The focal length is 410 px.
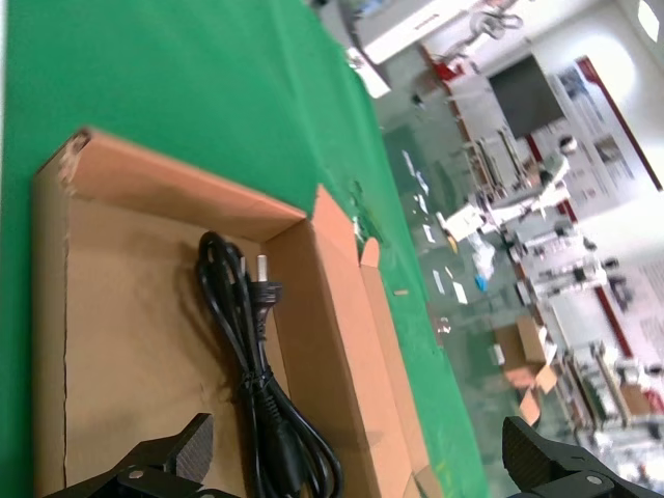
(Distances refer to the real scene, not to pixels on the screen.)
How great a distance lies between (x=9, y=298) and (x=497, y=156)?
6856 mm

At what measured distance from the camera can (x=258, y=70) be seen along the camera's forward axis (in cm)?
45.1

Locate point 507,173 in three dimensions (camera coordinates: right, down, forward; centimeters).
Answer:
(265.7, -119.4, 619.7)

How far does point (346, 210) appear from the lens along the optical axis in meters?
0.514

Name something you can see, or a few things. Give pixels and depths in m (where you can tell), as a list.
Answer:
- box wall (302, 312): 0.314 m
- cord (260, 354)

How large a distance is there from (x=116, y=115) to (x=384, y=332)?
347 millimetres

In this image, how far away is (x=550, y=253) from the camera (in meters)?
6.428

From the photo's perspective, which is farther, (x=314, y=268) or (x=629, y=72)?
(x=629, y=72)

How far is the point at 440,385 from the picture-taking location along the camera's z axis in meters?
0.569

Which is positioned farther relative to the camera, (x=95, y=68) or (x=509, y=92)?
(x=509, y=92)

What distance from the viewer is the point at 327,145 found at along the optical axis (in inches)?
21.17

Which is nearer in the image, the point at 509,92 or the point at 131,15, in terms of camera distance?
the point at 131,15

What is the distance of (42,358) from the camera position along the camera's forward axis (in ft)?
0.551

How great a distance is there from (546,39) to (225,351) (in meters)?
7.502

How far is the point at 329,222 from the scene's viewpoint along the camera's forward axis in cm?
38.0

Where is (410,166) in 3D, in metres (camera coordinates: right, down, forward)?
(0.715, -0.802, 3.825)

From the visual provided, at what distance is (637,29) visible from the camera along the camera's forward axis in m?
5.600

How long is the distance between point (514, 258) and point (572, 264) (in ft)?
2.778
